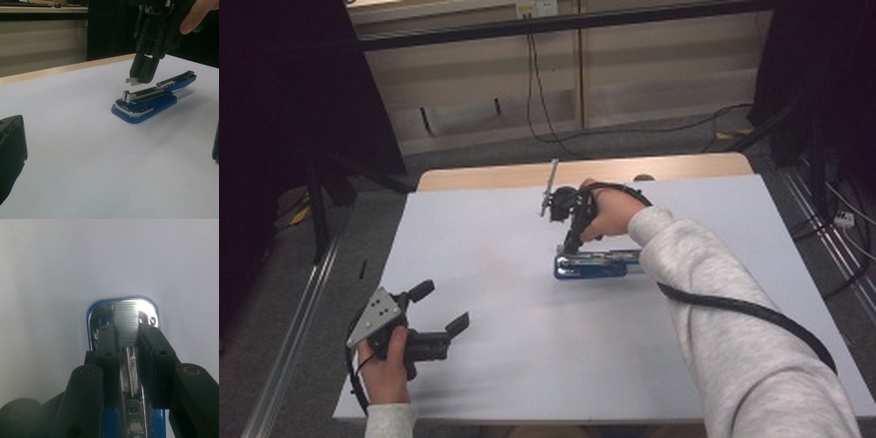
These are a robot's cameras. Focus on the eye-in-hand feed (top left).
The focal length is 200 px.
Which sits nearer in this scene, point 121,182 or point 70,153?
point 121,182

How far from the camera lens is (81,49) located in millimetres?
1826

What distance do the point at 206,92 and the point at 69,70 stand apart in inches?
13.19

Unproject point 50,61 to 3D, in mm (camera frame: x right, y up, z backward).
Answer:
(-502, 407, -1657)

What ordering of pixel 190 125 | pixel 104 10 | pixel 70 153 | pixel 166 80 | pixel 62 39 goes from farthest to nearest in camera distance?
pixel 62 39
pixel 104 10
pixel 166 80
pixel 190 125
pixel 70 153

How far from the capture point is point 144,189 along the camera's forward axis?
204 mm

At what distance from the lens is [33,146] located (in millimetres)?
244

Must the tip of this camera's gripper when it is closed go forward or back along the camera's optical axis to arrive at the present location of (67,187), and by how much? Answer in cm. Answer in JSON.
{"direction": "forward", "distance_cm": 8.4}

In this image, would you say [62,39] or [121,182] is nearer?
[121,182]

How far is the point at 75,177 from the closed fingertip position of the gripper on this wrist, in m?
0.12

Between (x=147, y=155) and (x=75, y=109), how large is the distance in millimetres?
145

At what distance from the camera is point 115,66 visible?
21.77 inches

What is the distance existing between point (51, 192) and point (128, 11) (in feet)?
4.31

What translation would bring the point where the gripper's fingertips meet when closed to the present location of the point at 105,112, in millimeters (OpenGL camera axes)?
(-11, 2, -217)

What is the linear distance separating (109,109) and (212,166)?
0.17 m

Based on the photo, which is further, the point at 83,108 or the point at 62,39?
the point at 62,39

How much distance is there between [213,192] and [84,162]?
0.14 metres

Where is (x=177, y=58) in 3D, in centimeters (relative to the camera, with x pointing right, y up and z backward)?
(22.8, 17.1, -67.9)

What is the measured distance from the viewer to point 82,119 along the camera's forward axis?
0.31 m

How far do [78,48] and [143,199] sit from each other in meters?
1.75

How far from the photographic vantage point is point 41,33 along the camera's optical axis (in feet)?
4.93

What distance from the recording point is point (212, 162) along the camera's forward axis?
251 mm

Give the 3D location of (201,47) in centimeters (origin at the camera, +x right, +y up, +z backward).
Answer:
(42.7, 28.8, -94.7)

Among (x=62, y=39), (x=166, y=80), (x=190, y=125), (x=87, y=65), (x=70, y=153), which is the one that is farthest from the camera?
(x=62, y=39)

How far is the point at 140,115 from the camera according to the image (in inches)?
12.26

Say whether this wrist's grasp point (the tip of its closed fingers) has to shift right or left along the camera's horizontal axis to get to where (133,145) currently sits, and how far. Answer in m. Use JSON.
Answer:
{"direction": "right", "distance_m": 0.028}

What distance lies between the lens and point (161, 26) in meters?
0.28
